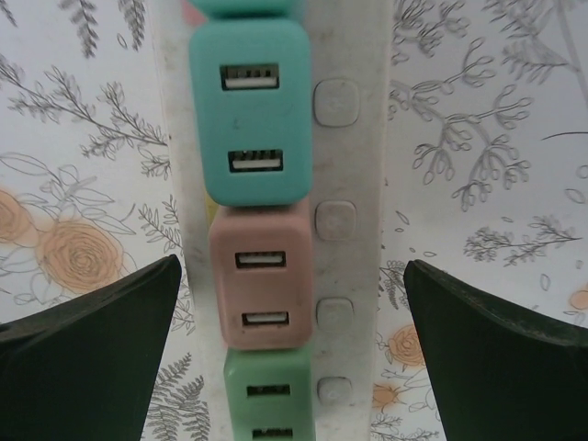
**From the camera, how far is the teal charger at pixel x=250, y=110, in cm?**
8.0

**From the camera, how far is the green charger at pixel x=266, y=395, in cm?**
10.6

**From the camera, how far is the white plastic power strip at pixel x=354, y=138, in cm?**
12.6

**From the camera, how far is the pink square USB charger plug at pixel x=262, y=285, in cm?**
9.3

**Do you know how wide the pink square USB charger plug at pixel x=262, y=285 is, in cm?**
2.5

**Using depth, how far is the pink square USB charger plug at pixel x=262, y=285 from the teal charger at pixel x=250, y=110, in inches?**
1.7

